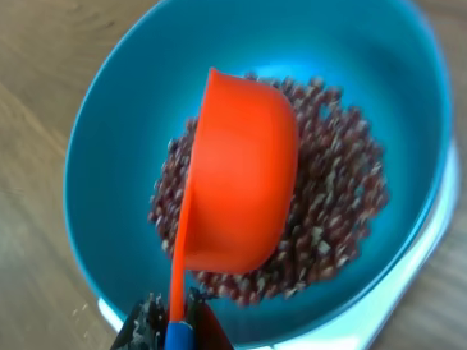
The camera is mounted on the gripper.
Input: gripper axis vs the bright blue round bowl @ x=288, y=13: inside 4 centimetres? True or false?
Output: False
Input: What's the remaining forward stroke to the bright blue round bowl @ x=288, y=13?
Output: Approximately 0.144 metres
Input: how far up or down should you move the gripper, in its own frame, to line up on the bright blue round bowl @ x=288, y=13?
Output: 0.057 metres up
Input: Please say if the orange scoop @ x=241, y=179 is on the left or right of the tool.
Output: Right
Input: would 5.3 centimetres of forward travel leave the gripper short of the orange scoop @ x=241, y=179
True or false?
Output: False
